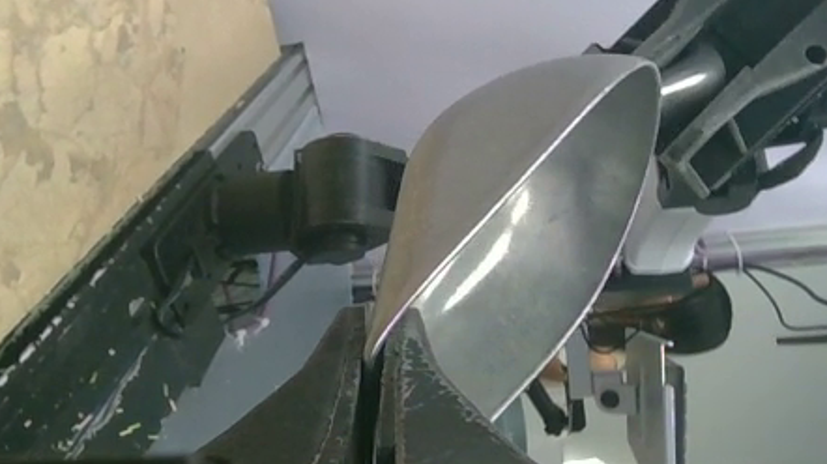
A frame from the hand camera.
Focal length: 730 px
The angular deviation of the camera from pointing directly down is 78 deg.
